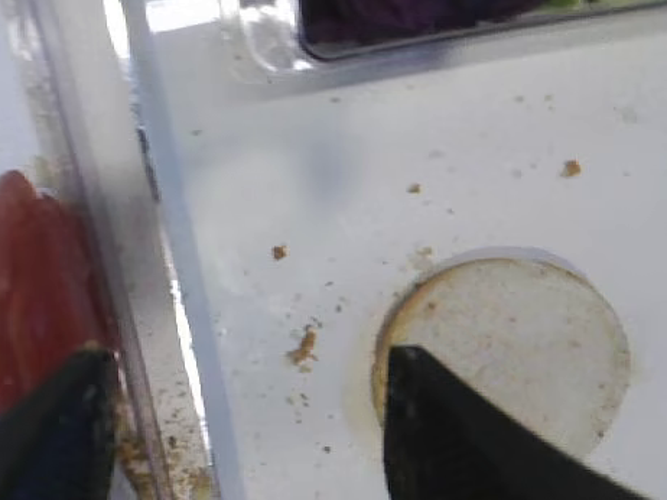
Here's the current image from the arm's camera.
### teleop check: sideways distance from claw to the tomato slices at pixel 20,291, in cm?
5.5 centimetres to the left

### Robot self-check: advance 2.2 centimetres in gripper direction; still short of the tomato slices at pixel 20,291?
Yep

